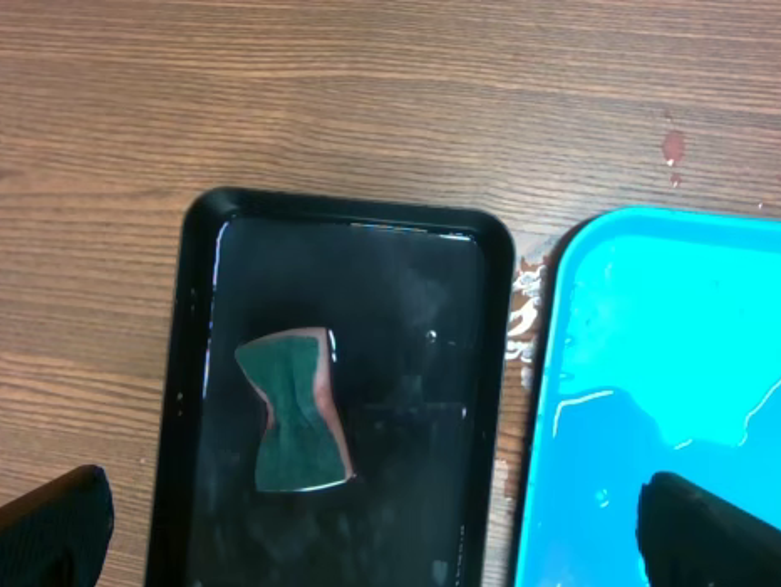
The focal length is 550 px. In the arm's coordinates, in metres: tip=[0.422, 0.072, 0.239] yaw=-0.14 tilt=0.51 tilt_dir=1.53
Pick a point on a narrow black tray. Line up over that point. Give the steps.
Narrow black tray: at (379, 270)
Going straight down, the gripper lands at: (396, 379)
Offset right in the picture ≈ -0.011 m
Offset up in the picture ≈ 0.066 m
Picture right, in the arm's axes = (cos(yaw), sin(yaw)) = (cos(-0.14), sin(-0.14)) = (0.990, -0.140)
Picture up, in the arm's axes = (-sin(yaw), cos(yaw)) = (0.140, 0.990)
Move = offset right × picture right + offset up × picture up = -0.011 × (0.990, -0.140) + 0.066 × (0.140, 0.990) = (-0.002, 0.067) m
Goal = tip + move = (0.422, 0.072) + (-0.002, 0.067) = (0.420, 0.139) m
Length of the move = √((-0.002)² + 0.067²) = 0.067 m
Lined up before the move (within 0.02 m)? 0.067 ≥ 0.02, so no
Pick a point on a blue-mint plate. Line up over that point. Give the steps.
Blue-mint plate: at (726, 374)
Going straight down, the gripper lands at: (396, 379)
Offset right in the picture ≈ 0.197 m
Offset up in the picture ≈ 0.005 m
Picture right, in the arm's axes = (cos(yaw), sin(yaw)) = (cos(-0.14), sin(-0.14)) = (0.990, -0.140)
Picture up, in the arm's axes = (-sin(yaw), cos(yaw)) = (0.140, 0.990)
Move = offset right × picture right + offset up × picture up = 0.197 × (0.990, -0.140) + 0.005 × (0.140, 0.990) = (0.196, -0.023) m
Goal = tip + move = (0.422, 0.072) + (0.196, -0.023) = (0.618, 0.049) m
Length of the move = √(0.196² + (-0.023)²) = 0.197 m
Lined up before the move (within 0.02 m)? 0.197 ≥ 0.02, so no
